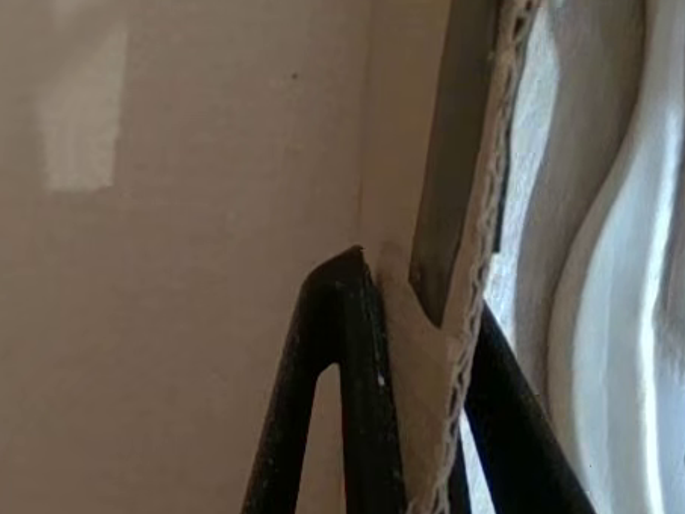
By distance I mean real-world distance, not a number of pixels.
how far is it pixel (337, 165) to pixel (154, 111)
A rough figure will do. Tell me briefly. Straight line: 0.04 meters.
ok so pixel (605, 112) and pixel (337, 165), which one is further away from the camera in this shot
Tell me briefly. Pixel (337, 165) sits farther back.
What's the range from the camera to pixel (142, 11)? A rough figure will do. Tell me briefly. 0.21 meters from the camera.
